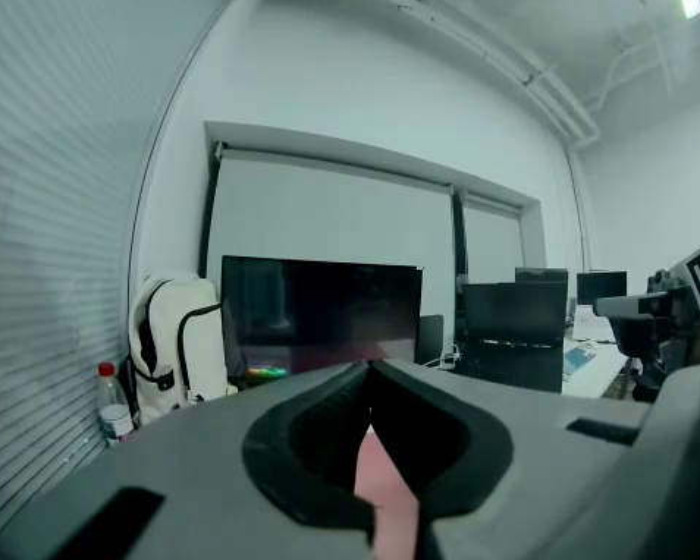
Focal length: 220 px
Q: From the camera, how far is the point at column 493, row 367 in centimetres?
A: 67.5 centimetres
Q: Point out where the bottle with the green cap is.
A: The bottle at the left has a red cap.
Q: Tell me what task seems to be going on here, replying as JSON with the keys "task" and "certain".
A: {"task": "a gripper is at or around a pink object in an office, but the exact task is unclear", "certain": false}
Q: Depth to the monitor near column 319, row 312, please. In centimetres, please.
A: 64.8 centimetres
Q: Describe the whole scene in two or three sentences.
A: This is a wide-angle view of an office with white walls, covered windows and several dark monitors. A pale backpack and a bottle stand on the left, next to a ribbed or slatted surface. The grey and black gripper fills the foreground, with something pink visible between its jaws.
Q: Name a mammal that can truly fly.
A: Bats are mammals that can truly fly.
